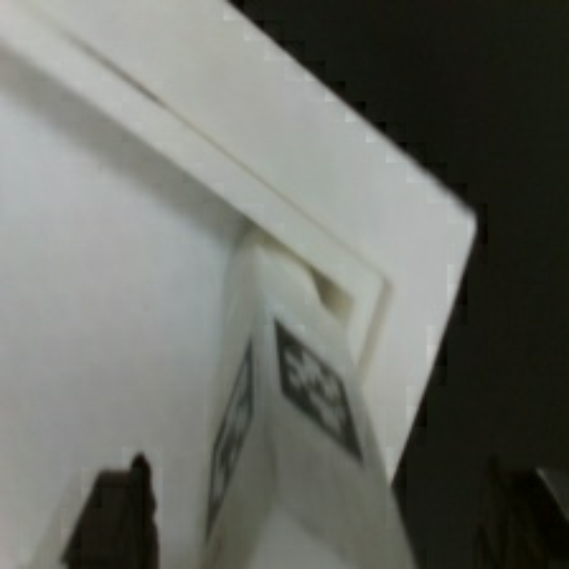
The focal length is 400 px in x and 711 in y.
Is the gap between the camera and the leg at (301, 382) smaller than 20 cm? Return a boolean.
True

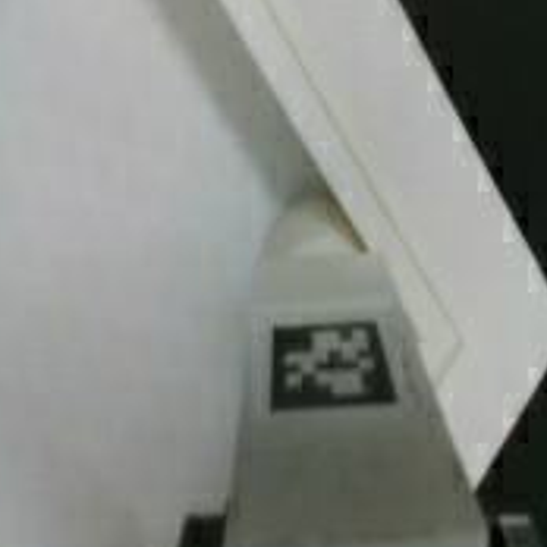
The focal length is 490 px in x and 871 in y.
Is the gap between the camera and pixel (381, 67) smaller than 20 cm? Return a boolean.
True

